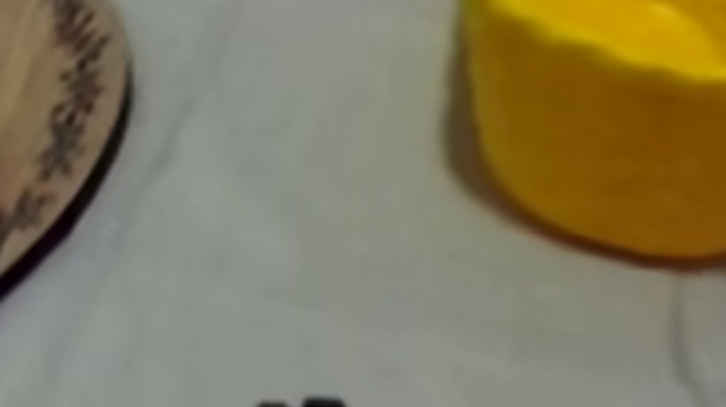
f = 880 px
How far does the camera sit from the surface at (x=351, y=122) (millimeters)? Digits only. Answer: 395
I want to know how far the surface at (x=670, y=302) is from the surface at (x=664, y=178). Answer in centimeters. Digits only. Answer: 6.2
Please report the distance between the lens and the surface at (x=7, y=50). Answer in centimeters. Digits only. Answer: 40.5
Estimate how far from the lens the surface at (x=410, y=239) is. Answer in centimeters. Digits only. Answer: 35.1
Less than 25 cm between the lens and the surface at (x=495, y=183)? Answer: no
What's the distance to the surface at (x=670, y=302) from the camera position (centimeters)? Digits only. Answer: 34.0
